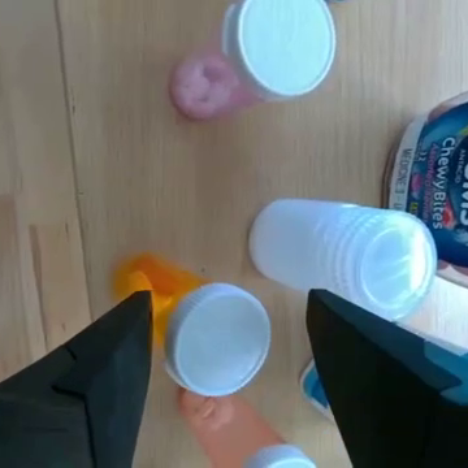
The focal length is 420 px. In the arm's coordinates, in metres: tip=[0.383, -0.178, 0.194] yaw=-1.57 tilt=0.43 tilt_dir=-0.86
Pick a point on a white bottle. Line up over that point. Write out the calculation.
White bottle: pixel (345, 252)
Where the gripper would land: (237, 306)
Error right in the image ≈ 0.032 m
Error up in the image ≈ 0.013 m
Image right, in the arm's axes = (cos(yaw), sin(yaw)) = (cos(-1.57), sin(-1.57)) = (0.001, -1.000)
Image up, in the arm's axes = (-sin(yaw), cos(yaw)) = (1.000, 0.001)
Move = error right * image right + error up * image up = 0.032 * (0.001, -1.000) + 0.013 * (1.000, 0.001) = (0.013, -0.032) m
New position = tip + move = (0.383, -0.178) + (0.013, -0.032) = (0.396, -0.210) m
Length of the move = sqrt(0.013^2 + (-0.032)^2) = 0.035 m
Lined up before moving (within 0.02 m)? 0.035 >= 0.02, so no
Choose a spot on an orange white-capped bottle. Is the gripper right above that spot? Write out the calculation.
Orange white-capped bottle: pixel (219, 338)
Where the gripper would land: (237, 306)
Error right in the image ≈ -0.007 m
Error up in the image ≈ -0.007 m
Image right, in the arm's axes = (cos(yaw), sin(yaw)) = (cos(-1.57), sin(-1.57)) = (0.001, -1.000)
Image up, in the arm's axes = (-sin(yaw), cos(yaw)) = (1.000, 0.001)
Move = error right * image right + error up * image up = -0.007 * (0.001, -1.000) + (-0.007) * (1.000, 0.001) = (-0.007, 0.007) m
New position = tip + move = (0.383, -0.178) + (-0.007, 0.007) = (0.376, -0.171) m
Length of the move = sqrt((-0.007)^2 + 0.007^2) = 0.010 m
Lined up (within 0.02 m)? 0.010 < 0.02, so yes
